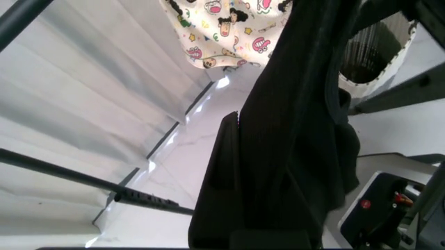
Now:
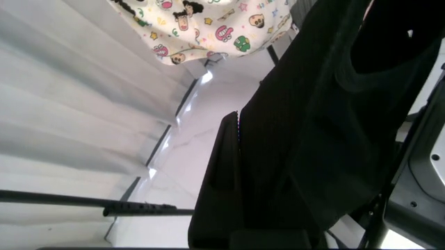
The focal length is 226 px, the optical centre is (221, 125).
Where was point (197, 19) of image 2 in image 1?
[238, 28]
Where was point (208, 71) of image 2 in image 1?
[226, 77]
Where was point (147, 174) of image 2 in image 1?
[146, 167]
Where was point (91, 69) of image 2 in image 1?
[116, 54]
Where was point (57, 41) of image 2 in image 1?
[90, 21]
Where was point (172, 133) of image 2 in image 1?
[179, 130]
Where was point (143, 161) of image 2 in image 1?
[145, 153]
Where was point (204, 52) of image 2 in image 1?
[235, 60]
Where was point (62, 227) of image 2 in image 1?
[54, 204]
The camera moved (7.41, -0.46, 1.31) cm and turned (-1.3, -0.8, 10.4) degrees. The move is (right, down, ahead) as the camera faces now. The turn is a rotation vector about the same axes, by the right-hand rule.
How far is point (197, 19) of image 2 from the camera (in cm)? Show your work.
Same point in image 1: (238, 28)
Lens distortion: small
With the camera's turn undone = (238, 28) rotated by (1.3, 0.8, -10.4) degrees = (223, 20)
Shift in x = 223 - 197 = 26 px
Pixels from centre = 223 - 221 = 2 px
Depth = (focal length * move right - pixels from centre * move ahead) / shift = (226 * 7.41 - 2 * 1.31) / 26 = (1674.66 - 2.62) / 26 = 1672.04 / 26 = 64.3 cm
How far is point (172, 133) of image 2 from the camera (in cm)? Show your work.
Same point in image 1: (179, 130)
Lens distortion: small
With the camera's turn undone = (179, 130) rotated by (1.3, 0.8, -10.4) degrees = (183, 132)
Shift in x = 183 - 172 = 11 px
Pixels from centre = 183 - 221 = -38 px
Depth = (focal length * move right - pixels from centre * move ahead) / shift = (226 * 7.41 - (-38) * 1.31) / 11 = (1674.66 - (-49.78)) / 11 = 1724.44 / 11 = 156.8 cm
